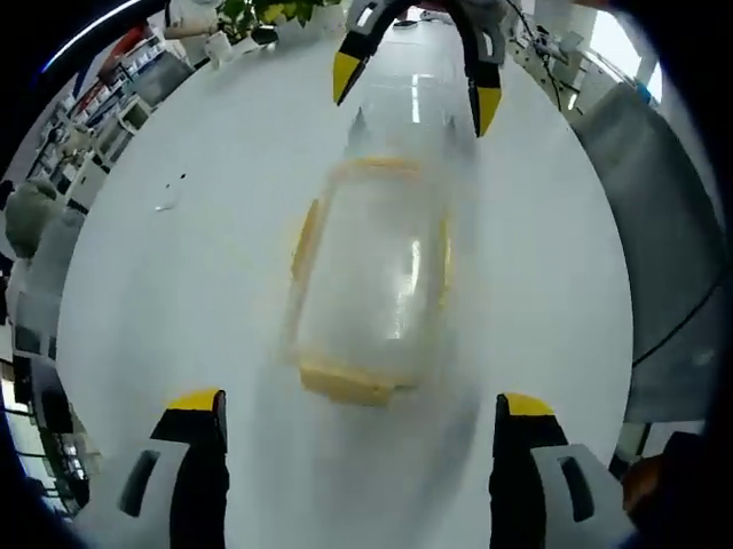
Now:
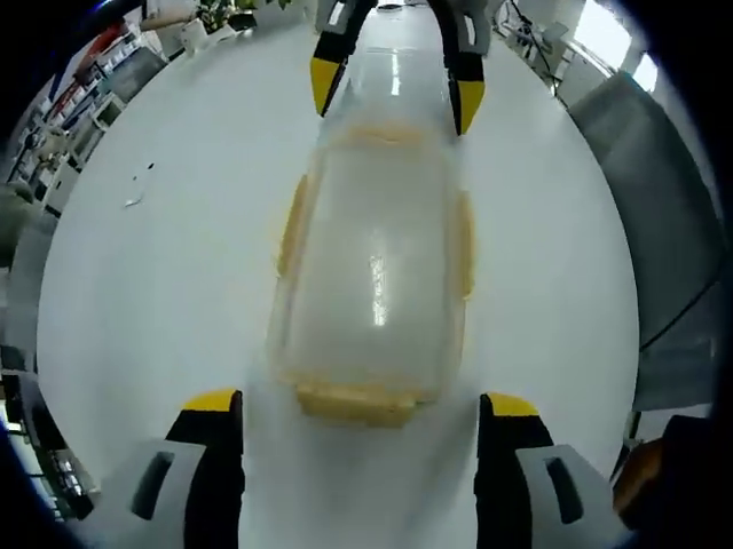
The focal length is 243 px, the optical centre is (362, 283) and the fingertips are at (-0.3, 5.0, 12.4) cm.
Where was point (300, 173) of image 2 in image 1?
[314, 194]
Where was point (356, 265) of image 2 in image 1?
[357, 275]
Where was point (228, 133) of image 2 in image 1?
[254, 146]
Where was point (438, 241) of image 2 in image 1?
[428, 255]
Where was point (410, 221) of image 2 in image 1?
[406, 237]
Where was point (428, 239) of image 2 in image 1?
[420, 253]
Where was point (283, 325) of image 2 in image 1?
[294, 320]
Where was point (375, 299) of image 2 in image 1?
[370, 303]
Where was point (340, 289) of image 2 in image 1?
[342, 294]
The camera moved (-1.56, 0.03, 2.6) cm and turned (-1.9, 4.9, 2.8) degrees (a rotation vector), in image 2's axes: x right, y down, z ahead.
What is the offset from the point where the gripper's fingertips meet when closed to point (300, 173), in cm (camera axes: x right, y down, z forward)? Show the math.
Same point in image 1: (314, 194)
Lens distortion: too large to triangulate
Depth by eye ~ 17.2 cm
Right of the camera ~ -4.9 cm
Down from the camera ~ -8.6 cm
Offset = (right, down, depth) - fingertips = (-4.9, -8.6, 17.2) - (-0.3, 5.0, 12.4) = (-4.6, -13.6, 4.8) cm
Between the fingers? no
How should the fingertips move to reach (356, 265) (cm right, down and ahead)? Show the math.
Same point in image 1: (357, 275)
Lens distortion: small
Without the rotation = (357, 275) rotated by (1.9, -4.9, -2.8) degrees = (336, 268)
Shift in x = 336 - 356 = -20 px
Pixels from centre = 336 - 362 = -26 px
Depth = (focal length * move right - pixels from centre * move ahead) / shift = (243 * (-1.56) - (-26) * 2.6) / (-20) = (-379.08 - (-67.6)) / (-20) = -311.48 / (-20) = 15.6 cm
Right of the camera = (x - centre x) * depth / focal length = (356 - 362) * 15.6 / 243 = -0.4 cm
Down from the camera = (y - centre y) * depth / focal length = (265 - 283) * 15.6 / 243 = -1.2 cm
Offset = (right, down, depth) - fingertips = (-0.4, -1.2, 15.6) - (-0.3, 5.0, 12.4) = (-0.1, -6.2, 3.2) cm
Between the fingers? no
